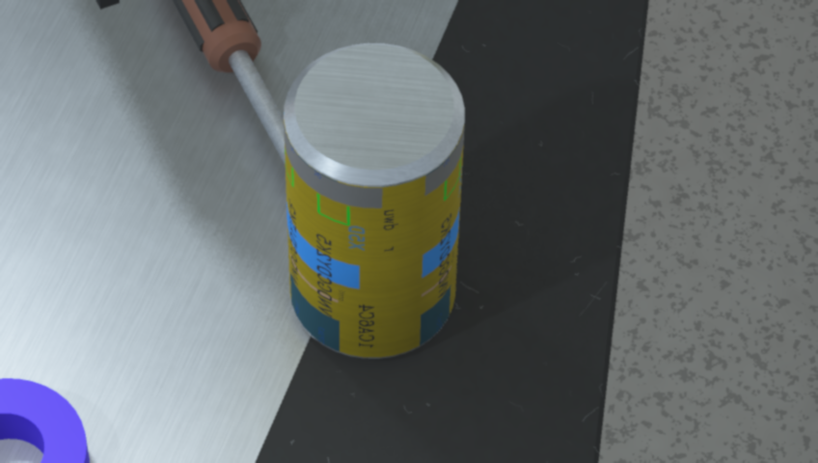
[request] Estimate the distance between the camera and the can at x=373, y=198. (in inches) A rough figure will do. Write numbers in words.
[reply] Thirty-seven inches.
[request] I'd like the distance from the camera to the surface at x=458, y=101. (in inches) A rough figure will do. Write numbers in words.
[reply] Thirty-eight inches.
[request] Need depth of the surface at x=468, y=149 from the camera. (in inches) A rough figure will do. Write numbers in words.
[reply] Forty-three inches.
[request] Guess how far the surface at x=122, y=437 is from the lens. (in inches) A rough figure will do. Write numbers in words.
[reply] Forty inches.
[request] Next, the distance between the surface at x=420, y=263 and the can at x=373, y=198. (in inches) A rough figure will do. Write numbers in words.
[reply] Two inches.
